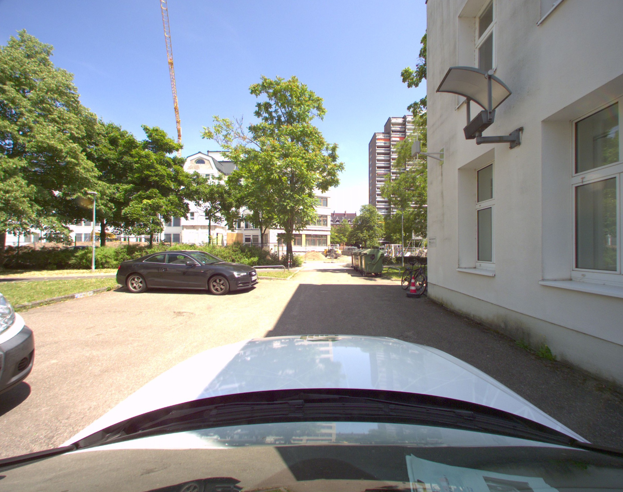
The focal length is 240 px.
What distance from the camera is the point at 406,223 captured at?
2232cm

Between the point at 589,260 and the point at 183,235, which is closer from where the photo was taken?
the point at 589,260

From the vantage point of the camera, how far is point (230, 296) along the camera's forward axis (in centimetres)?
723

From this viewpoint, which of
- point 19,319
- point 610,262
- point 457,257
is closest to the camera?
point 19,319

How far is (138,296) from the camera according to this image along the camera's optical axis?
7190mm

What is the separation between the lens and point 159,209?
16009 mm

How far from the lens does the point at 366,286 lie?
899 cm

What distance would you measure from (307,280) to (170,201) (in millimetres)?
12537

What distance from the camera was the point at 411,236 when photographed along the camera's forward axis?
45713mm

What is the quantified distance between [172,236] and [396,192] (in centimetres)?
4975

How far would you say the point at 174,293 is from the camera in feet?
25.1

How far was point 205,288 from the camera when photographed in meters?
7.48

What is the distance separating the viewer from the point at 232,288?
752 centimetres

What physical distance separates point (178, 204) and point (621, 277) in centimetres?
1959

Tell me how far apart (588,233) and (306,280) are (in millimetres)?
8507

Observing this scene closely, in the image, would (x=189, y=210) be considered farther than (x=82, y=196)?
Yes

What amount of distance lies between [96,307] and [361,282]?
28.1 feet

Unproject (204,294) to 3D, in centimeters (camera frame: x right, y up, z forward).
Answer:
(-342, -151, 758)

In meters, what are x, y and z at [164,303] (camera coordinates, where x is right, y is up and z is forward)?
(-3.90, -1.51, 6.37)

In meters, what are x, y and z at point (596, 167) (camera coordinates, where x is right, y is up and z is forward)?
(3.63, 0.98, 2.93)

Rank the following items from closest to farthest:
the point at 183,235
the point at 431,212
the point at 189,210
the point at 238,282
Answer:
the point at 431,212 → the point at 238,282 → the point at 189,210 → the point at 183,235

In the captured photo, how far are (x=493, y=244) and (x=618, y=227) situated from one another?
1.49m

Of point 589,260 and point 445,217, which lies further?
point 445,217
